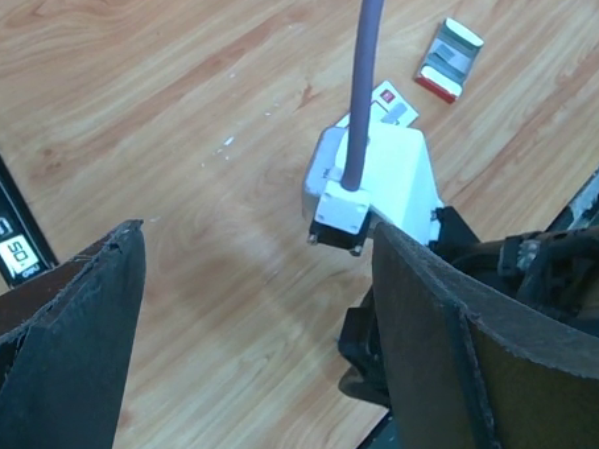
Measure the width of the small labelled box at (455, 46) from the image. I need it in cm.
about 3.8cm
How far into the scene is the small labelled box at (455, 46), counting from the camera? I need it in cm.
about 49.0cm
